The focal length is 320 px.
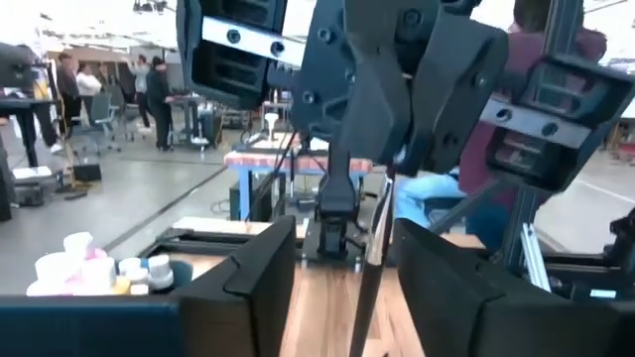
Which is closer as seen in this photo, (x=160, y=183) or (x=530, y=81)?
(x=530, y=81)

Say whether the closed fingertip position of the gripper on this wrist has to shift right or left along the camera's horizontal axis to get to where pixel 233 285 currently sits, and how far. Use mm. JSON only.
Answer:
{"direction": "left", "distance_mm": 27}

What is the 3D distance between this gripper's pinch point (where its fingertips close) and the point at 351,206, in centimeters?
51.4

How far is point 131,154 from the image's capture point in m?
5.34

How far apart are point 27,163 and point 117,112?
1535mm

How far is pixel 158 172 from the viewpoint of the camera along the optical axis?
4.49 metres

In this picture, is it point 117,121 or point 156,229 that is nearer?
point 156,229

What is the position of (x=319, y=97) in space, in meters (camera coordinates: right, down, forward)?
(0.000, -0.034, 0.130)

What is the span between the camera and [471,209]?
1.962 feet

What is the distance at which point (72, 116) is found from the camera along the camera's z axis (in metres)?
4.47

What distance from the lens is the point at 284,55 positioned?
0.14 m

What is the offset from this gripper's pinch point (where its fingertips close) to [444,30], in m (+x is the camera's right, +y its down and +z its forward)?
(0.034, -0.072, 0.001)

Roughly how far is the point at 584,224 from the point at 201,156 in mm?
5012

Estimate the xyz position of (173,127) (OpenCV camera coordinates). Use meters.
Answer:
(-2.450, -0.899, 5.359)

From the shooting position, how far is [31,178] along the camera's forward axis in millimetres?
3314

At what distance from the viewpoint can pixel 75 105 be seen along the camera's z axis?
14.705 ft

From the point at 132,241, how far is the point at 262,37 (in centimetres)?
290.4

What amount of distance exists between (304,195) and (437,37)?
2.74 m

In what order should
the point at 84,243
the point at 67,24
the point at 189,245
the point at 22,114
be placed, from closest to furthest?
1. the point at 84,243
2. the point at 189,245
3. the point at 22,114
4. the point at 67,24

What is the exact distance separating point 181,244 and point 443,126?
0.67 meters

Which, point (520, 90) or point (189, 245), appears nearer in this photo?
point (520, 90)

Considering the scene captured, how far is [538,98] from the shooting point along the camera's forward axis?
137 millimetres

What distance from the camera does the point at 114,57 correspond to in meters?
4.72

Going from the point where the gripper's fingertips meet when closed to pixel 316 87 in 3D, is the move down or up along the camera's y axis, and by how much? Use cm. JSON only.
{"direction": "up", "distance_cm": 5.6}

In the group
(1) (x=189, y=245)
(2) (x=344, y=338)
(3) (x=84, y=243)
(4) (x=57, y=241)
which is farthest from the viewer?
(4) (x=57, y=241)

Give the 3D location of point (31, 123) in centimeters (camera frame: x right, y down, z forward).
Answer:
(-326.7, -65.3, 360.0)

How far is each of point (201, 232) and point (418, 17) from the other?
71.1 cm
